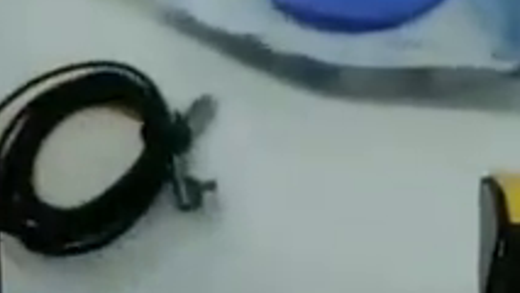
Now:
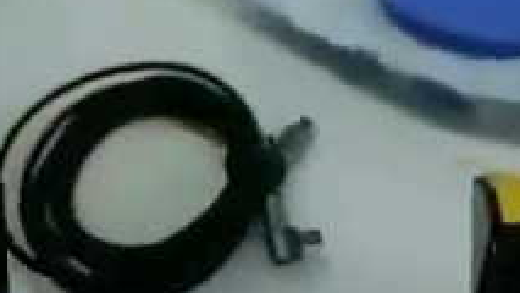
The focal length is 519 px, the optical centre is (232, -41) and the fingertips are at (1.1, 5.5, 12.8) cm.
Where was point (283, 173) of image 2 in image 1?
[189, 140]
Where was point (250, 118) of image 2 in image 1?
[160, 99]
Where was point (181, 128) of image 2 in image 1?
[111, 112]
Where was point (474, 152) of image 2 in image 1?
[345, 112]
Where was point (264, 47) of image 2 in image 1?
[178, 40]
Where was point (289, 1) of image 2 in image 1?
[193, 1]
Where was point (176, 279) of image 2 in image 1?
[106, 229]
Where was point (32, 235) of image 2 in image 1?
out of view
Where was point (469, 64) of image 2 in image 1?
[340, 40]
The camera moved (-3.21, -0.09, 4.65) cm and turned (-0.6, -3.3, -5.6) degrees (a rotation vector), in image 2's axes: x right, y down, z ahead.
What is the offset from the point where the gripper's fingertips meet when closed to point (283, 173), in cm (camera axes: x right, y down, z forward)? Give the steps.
In image 1: (189, 140)
Lens distortion: too large to triangulate
Depth by eye ≈ 16.8 cm
Right of the camera ≈ 1.8 cm
Down from the camera ≈ 7.4 cm
Offset = (right, down, depth) - fingertips = (1.8, 7.4, 16.8) - (1.1, 5.5, 12.8) = (0.7, 1.9, 4.0) cm
Would the fingertips close on that exact spot? no
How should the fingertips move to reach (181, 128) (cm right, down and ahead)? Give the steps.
In image 1: (111, 112)
Lens distortion: too large to triangulate
Depth by eye ≈ 20.6 cm
Right of the camera ≈ -2.1 cm
Down from the camera ≈ 7.0 cm
Offset = (right, down, depth) - fingertips = (-2.1, 7.0, 20.6) - (1.1, 5.5, 12.8) = (-3.2, 1.5, 7.8) cm
Would the fingertips close on that exact spot? no
